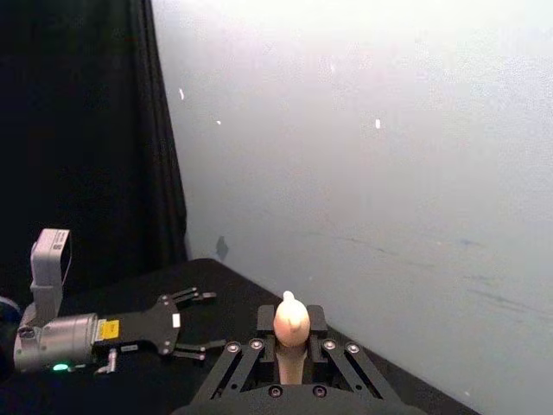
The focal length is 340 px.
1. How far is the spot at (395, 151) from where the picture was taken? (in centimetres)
45.2 cm from the camera.
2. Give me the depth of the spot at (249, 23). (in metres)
0.629 m from the camera.
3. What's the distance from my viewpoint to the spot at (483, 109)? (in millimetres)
I'd estimate 359 mm.
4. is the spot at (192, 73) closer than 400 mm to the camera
No
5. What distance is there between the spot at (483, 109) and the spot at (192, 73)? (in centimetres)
About 67.8 cm apart.
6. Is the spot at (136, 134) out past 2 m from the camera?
No
